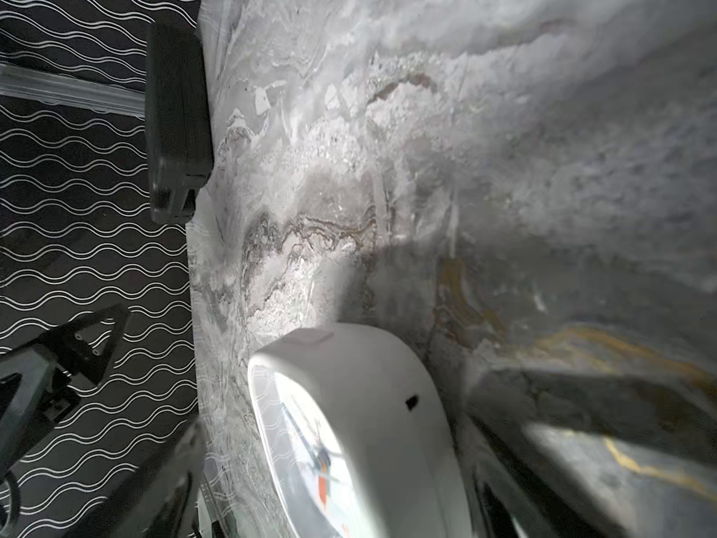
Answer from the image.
* **the point at (120, 459) z-depth:** 57.8 centimeters
* **camera range to the point at (276, 187):** 22.8 centimeters
* **farther from viewpoint the point at (680, 474) vs the point at (49, 204):** The point at (49, 204)
